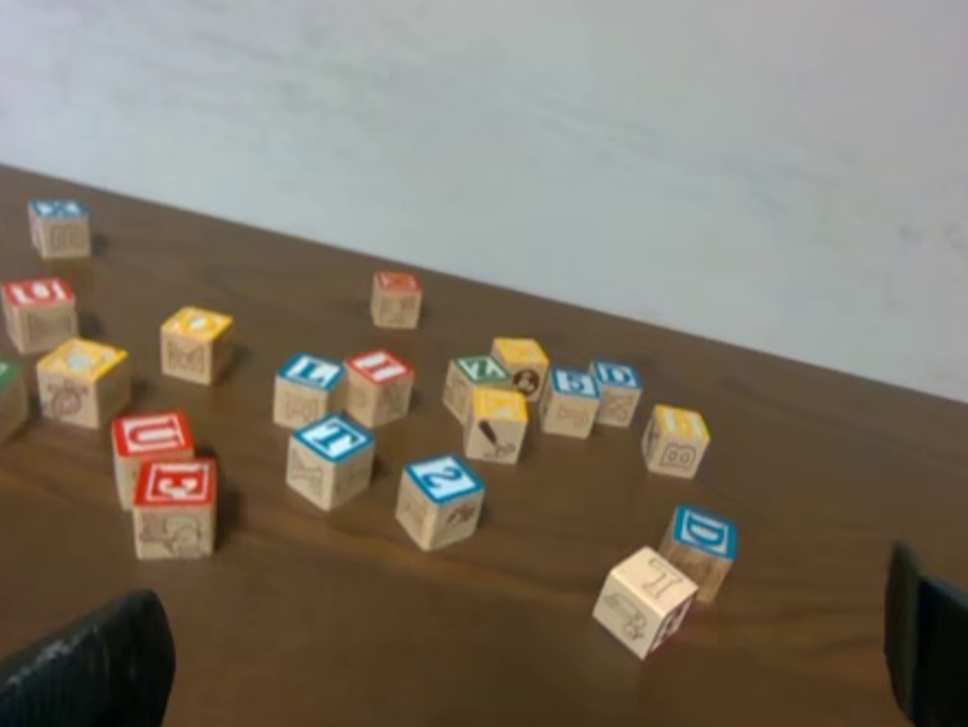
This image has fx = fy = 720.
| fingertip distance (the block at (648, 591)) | 22.6cm |
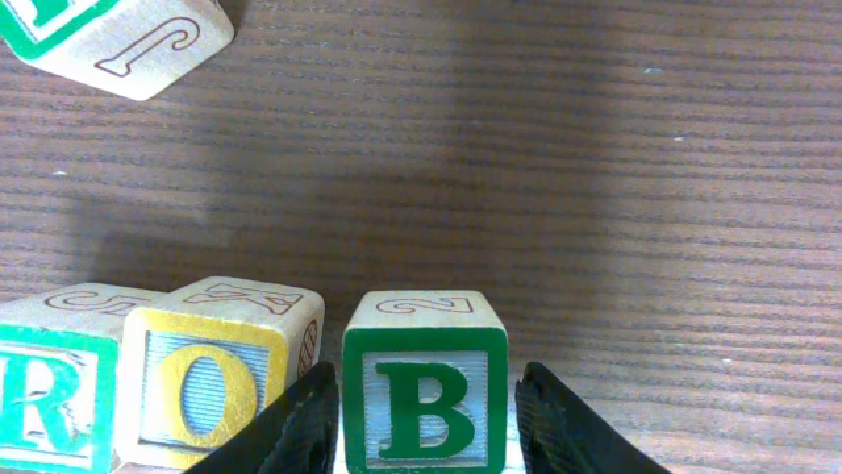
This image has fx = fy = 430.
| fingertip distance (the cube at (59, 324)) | 7.1cm |
